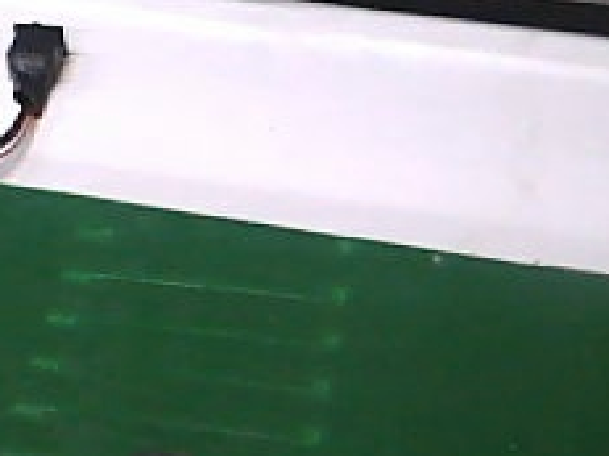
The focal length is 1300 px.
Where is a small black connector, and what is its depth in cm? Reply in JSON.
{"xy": [35, 56], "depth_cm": 50.1}
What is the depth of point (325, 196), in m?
0.465
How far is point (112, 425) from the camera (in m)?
0.333
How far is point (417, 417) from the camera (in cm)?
32.7
